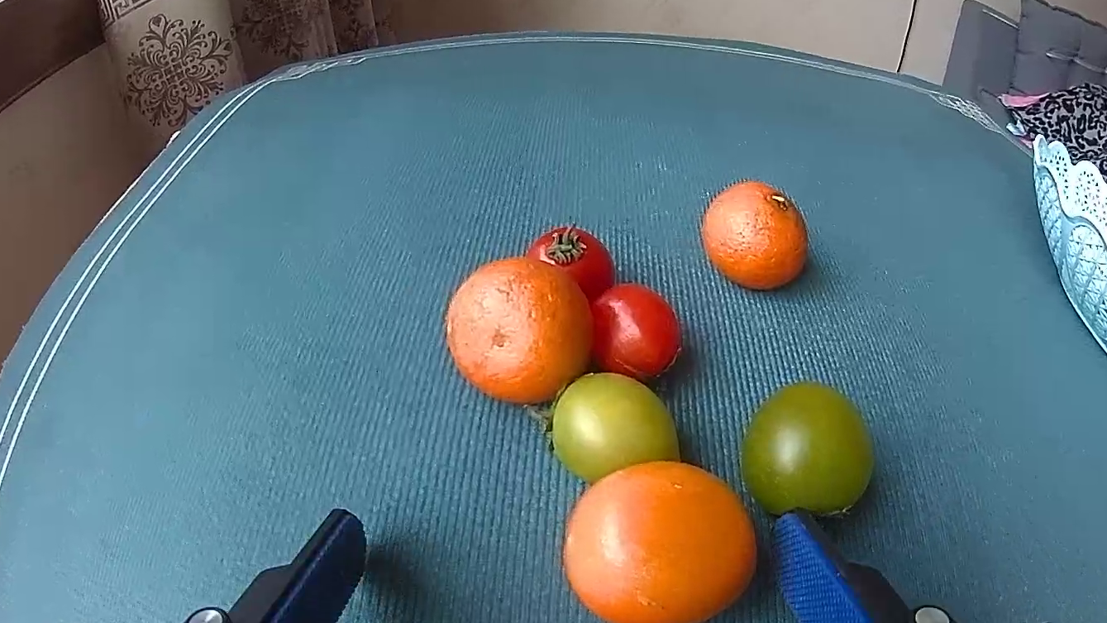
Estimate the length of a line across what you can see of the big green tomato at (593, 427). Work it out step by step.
Physical size ≈ 2.8 cm
Opposite edges: (552, 438), (665, 408)
Size in the image = sqrt((665 - 552)^2 + (438 - 408)^2) = 117 px
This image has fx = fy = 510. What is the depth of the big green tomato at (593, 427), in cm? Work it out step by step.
Distance = focal length * physical size / size in the image = 510 * 2.8 / 117 = 12.2 cm
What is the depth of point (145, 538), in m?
0.111
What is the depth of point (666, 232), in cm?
19.5
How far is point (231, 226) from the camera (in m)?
0.199
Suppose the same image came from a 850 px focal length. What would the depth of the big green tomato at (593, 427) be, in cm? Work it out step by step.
Distance = focal length * physical size / size in the image = 850 * 2.8 / 117 = 20.3 cm
